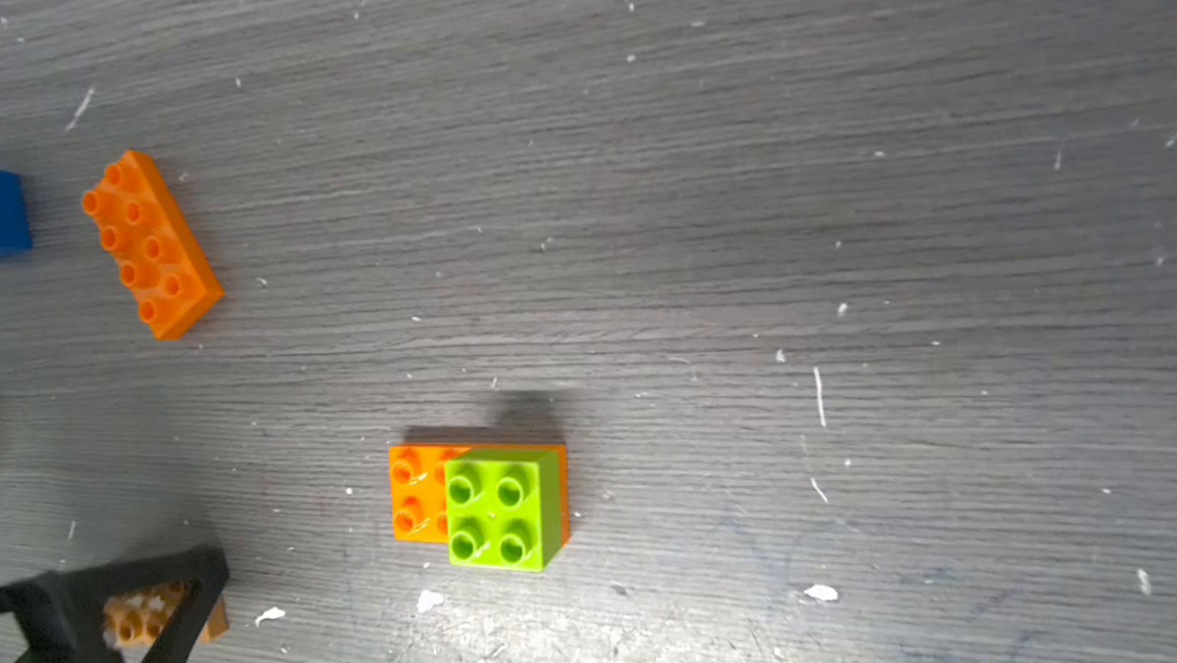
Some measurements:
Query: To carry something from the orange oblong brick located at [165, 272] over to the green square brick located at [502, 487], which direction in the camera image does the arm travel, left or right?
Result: Right.
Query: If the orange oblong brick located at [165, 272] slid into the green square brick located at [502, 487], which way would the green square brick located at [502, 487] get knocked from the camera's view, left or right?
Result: Right.
